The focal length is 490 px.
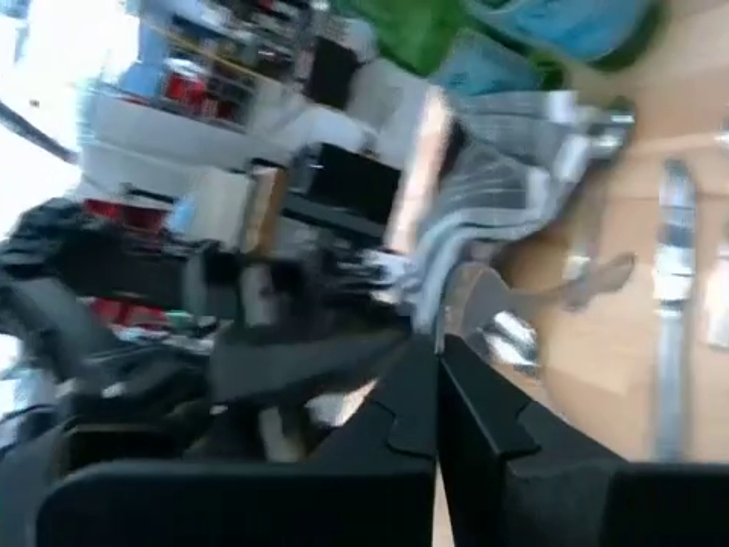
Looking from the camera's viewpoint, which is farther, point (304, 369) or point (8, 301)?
point (8, 301)

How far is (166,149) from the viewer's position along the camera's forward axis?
391.5cm

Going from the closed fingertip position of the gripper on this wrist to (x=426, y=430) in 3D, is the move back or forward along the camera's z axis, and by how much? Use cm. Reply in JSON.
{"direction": "back", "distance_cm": 4.5}

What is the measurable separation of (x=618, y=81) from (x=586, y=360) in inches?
9.43

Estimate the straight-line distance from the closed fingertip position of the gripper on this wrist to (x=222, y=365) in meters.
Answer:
0.125

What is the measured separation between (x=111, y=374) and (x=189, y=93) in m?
4.237

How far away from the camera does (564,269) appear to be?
1.374 feet

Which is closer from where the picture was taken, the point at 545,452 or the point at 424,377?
the point at 545,452

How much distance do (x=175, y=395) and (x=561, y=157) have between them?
343 mm

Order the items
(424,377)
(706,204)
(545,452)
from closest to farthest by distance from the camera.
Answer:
1. (545,452)
2. (424,377)
3. (706,204)

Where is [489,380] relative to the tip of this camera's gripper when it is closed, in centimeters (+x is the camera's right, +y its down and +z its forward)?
(0.4, -0.1, -3.0)

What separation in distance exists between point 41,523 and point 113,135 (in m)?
4.374

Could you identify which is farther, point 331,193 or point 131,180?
point 131,180

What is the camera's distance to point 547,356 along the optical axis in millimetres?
412

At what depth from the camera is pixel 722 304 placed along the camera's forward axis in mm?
294

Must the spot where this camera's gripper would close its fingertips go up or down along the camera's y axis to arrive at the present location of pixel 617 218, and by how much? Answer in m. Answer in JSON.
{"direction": "up", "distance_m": 0.062}

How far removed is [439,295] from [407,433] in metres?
0.420

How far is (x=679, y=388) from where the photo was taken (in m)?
0.306

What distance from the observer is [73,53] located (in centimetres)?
387.6

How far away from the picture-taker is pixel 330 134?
12.177ft

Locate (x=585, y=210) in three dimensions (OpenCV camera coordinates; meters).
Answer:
(0.189, -0.054, 0.411)

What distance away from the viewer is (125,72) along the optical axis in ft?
12.932

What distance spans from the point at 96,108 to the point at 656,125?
4306mm

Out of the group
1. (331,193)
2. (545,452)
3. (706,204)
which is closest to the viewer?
(545,452)

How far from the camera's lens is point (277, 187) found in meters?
1.999

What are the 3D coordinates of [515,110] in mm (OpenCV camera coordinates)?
(136, -147, 436)

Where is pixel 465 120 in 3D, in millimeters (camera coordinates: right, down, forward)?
(104, -156, 498)
